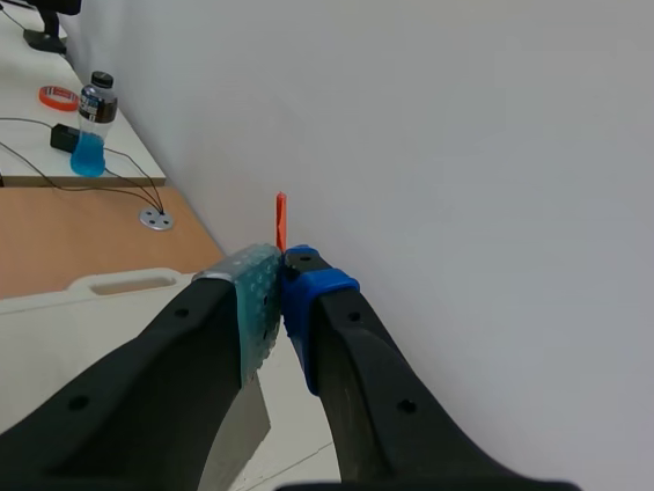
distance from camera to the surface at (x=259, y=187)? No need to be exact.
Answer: About 90 centimetres.
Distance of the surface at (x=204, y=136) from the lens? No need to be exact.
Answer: About 100 centimetres.
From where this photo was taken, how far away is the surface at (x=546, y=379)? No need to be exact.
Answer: About 56 centimetres.
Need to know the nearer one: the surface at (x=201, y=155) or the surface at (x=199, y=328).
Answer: The surface at (x=199, y=328).
